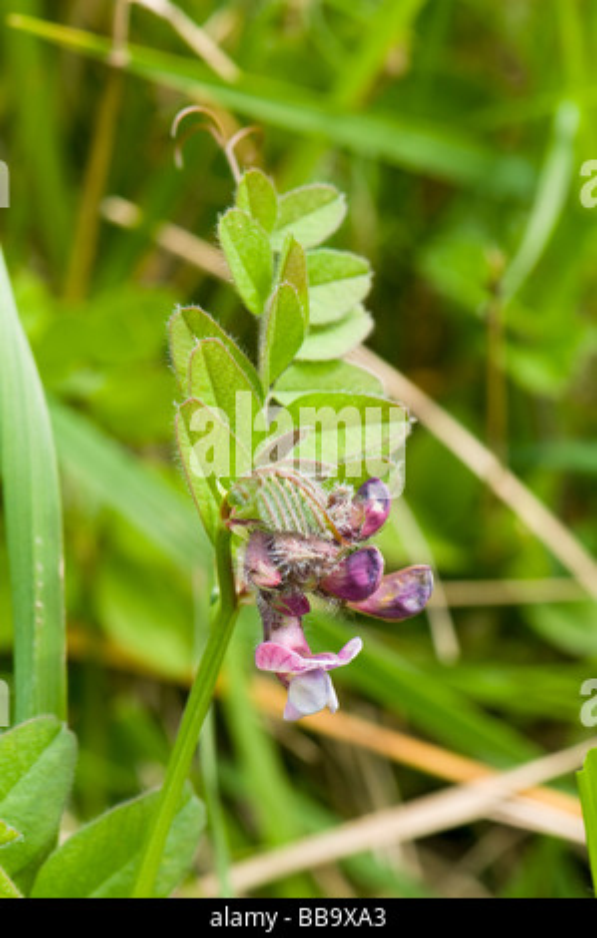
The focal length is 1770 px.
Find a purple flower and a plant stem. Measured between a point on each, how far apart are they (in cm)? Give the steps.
Purple flower: pixel (328, 579), depth ≈ 19.6 cm
Plant stem: pixel (192, 719), depth ≈ 20.1 cm
Offset across the image ≈ 2.2 cm
Depth offset = 20.1 - 19.6 = 0.5 cm
Straight-line distance = √(offset across the image² + depth offset²) = √(2.2² + 0.5²) = 2.3 cm
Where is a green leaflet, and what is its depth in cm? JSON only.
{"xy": [352, 436], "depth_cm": 21.2}
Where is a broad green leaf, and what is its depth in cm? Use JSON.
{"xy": [120, 853], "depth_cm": 22.2}
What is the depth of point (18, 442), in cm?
25.3
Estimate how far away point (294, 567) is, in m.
0.193
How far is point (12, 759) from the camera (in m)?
0.210
